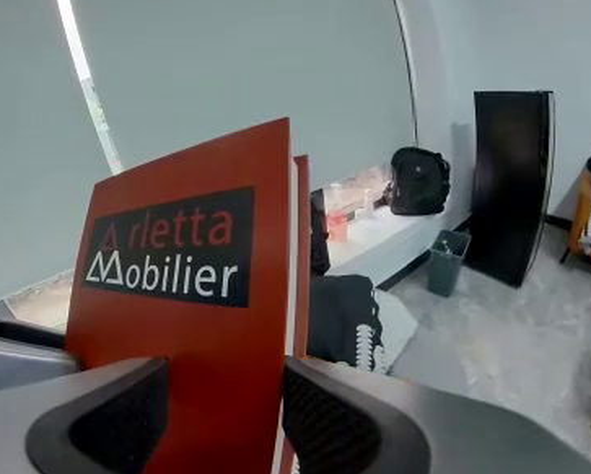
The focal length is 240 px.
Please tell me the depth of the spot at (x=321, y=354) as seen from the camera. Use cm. 77.7 centimetres
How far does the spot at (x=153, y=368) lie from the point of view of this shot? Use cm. 8.3 centimetres
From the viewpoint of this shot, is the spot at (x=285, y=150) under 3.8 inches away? nope
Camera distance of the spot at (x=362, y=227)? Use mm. 1450 millimetres
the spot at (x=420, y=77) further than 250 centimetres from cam nope
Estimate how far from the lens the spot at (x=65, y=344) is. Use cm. 11.6 centimetres
